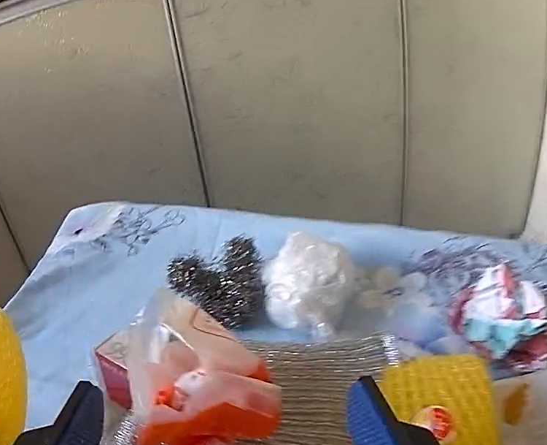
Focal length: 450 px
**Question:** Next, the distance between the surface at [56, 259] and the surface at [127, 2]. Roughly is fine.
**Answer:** Around 47 cm.

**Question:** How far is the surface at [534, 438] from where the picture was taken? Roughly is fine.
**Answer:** Around 17 cm.

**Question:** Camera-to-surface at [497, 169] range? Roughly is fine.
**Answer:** Around 93 cm.

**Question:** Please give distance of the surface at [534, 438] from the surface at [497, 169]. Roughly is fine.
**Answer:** Around 88 cm.

